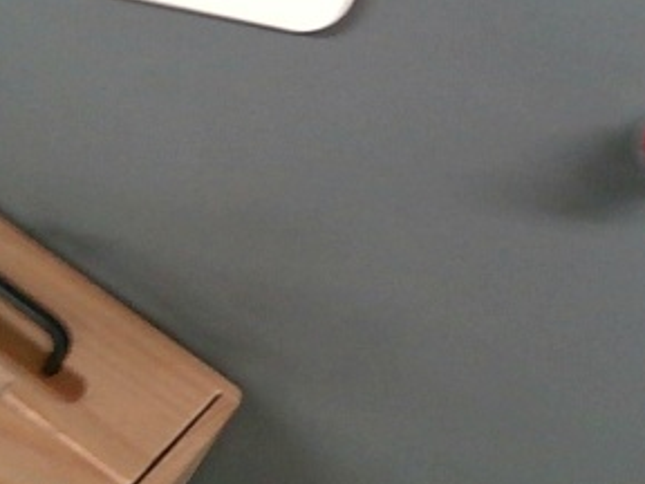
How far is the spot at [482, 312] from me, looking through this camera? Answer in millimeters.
Depth: 603 millimeters.

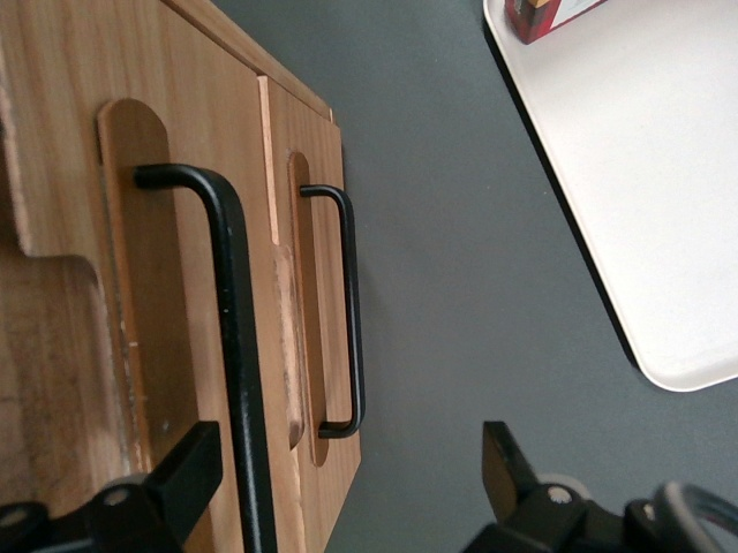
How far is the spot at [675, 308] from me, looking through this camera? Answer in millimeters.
Depth: 366 millimeters.

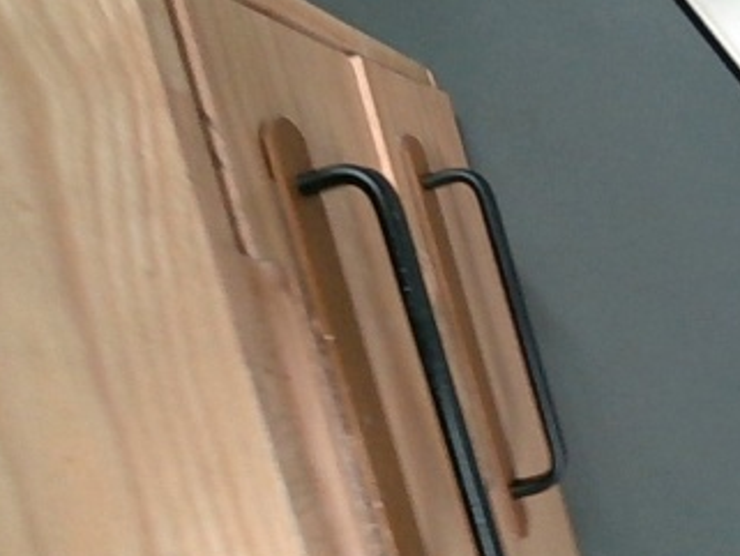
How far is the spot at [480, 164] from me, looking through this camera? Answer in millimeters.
Depth: 562 millimeters.

